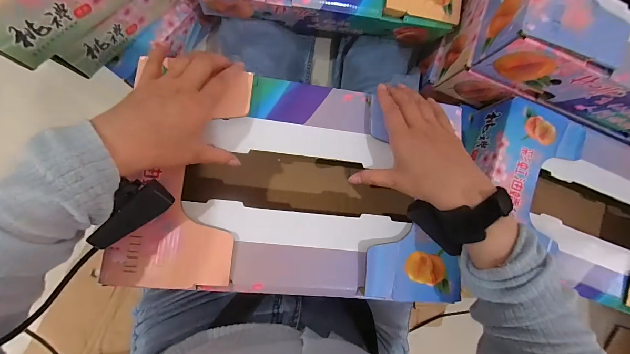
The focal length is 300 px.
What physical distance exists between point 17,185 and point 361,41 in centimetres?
52.3

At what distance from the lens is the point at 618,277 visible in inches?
18.01

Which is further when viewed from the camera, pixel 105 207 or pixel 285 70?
pixel 285 70

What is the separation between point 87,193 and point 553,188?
726mm

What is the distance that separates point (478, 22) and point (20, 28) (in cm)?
57.7

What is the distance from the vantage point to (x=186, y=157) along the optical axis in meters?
0.28

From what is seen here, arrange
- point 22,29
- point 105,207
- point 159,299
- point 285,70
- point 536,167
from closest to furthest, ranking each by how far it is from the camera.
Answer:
point 105,207 < point 22,29 < point 159,299 < point 536,167 < point 285,70

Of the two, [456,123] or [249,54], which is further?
[249,54]

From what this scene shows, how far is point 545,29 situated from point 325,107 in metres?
0.27

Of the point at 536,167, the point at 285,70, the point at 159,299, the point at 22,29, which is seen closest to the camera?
the point at 22,29

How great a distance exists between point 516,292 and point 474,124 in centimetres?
33.7

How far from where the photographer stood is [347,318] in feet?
1.27

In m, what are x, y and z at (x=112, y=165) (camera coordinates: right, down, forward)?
(-0.155, -0.009, 0.226)

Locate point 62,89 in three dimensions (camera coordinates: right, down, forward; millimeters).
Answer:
(-484, -168, 567)

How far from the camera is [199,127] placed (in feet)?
0.92

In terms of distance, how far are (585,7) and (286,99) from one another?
369 millimetres

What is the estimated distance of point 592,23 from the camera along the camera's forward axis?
1.135ft

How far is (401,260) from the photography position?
0.34 m

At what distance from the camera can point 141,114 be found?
24.9 centimetres

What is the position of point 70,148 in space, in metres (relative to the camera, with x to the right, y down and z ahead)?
(-0.178, -0.021, 0.215)

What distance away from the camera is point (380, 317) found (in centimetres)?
41.3

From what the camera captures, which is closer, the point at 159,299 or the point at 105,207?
the point at 105,207

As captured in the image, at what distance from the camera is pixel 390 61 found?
1.740ft
